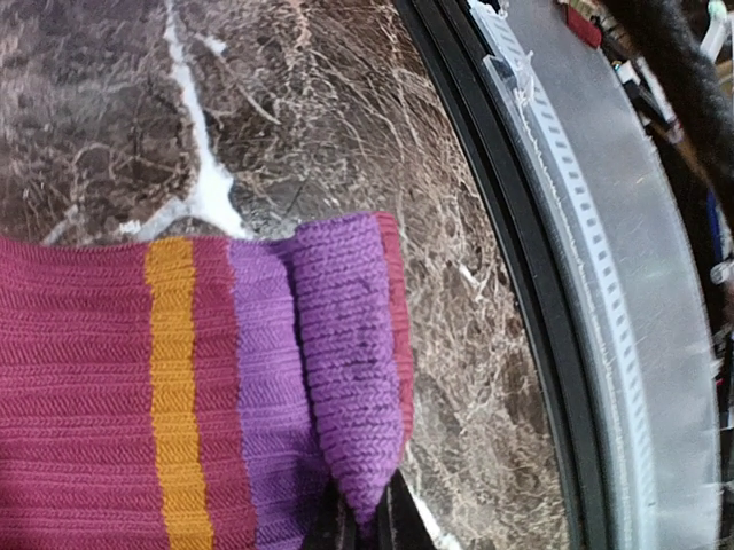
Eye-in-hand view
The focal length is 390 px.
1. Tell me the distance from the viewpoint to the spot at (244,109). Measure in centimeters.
11.0 centimeters
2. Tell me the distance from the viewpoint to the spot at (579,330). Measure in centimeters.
18.2 centimeters
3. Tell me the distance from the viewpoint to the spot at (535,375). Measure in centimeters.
15.4 centimeters
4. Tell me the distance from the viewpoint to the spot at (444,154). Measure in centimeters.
15.6 centimeters
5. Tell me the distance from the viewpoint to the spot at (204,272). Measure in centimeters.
8.8 centimeters
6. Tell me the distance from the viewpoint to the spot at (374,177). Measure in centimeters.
13.1 centimeters
